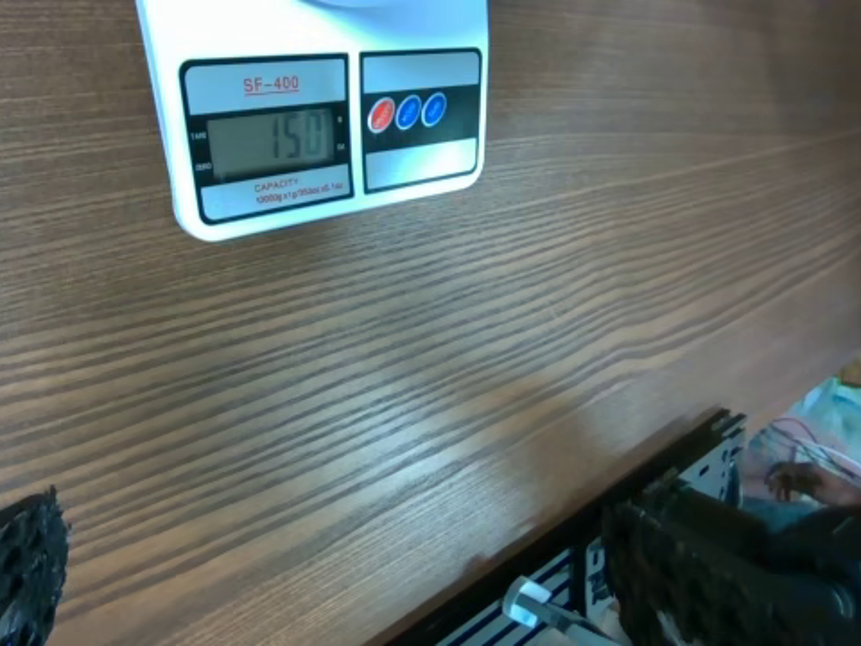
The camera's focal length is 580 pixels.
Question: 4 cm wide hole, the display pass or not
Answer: Yes.

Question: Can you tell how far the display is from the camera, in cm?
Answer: 21.4 cm.

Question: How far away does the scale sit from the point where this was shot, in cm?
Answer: 21.9 cm.

